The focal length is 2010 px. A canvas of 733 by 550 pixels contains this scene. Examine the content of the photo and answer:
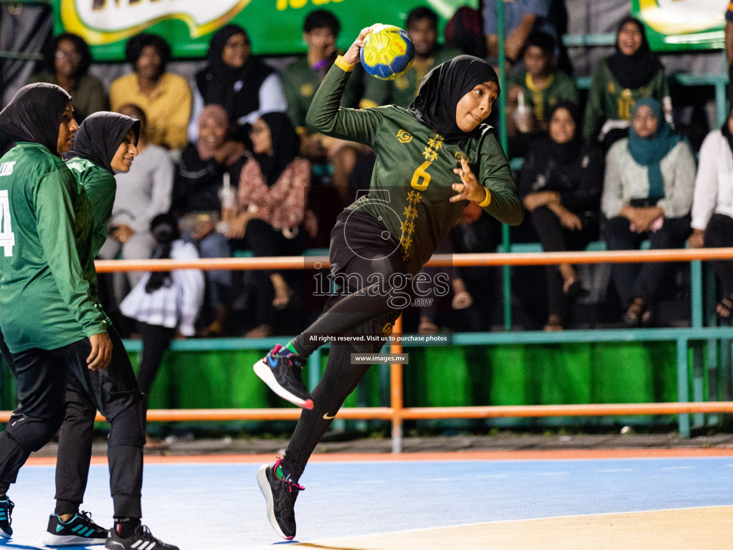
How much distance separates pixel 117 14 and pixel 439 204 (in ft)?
30.8

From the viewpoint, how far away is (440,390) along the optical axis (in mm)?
15684

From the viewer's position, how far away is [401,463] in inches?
522

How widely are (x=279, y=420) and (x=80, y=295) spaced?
8.33 metres

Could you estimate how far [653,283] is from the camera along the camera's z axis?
1550 centimetres

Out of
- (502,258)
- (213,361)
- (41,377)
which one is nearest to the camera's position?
(41,377)

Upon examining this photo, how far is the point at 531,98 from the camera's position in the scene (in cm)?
1671

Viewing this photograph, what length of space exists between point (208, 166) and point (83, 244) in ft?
28.4

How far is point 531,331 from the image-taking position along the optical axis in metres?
15.4

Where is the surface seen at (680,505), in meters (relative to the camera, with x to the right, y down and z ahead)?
(1.56, 1.14, 9.95)

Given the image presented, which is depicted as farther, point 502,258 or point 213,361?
point 213,361

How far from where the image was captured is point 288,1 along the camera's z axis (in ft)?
58.2

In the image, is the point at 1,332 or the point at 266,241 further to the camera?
the point at 266,241

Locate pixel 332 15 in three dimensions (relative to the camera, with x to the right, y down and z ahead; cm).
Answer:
(-29, -219, 1697)

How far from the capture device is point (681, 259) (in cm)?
1346

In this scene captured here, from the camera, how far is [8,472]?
8.27m

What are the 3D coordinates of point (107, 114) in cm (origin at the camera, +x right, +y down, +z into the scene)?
(-111, -69, 859)

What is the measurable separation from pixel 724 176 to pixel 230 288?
4.12 m

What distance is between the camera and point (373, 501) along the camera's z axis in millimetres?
10602

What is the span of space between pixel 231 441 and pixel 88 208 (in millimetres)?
7412

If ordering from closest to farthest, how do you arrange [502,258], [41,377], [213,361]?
[41,377] < [502,258] < [213,361]

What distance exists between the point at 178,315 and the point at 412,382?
190cm

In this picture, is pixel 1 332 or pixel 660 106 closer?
pixel 1 332
